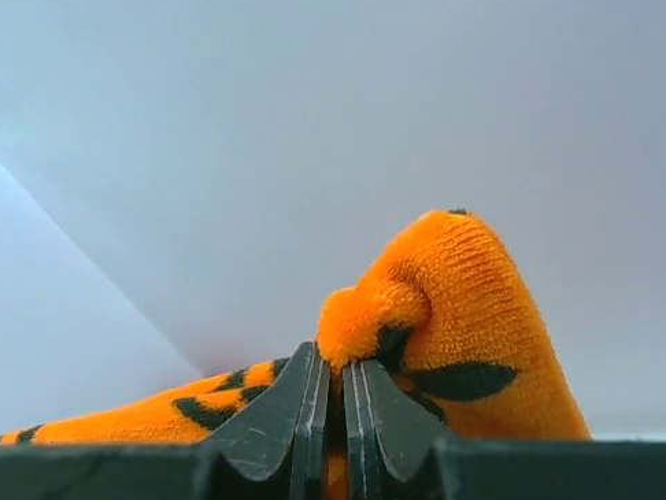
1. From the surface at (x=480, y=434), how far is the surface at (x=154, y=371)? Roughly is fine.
Approximately 116 cm.
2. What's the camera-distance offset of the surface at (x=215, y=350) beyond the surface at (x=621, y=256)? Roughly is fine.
Approximately 51 cm.
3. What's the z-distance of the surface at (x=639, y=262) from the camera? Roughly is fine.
Approximately 63 cm.
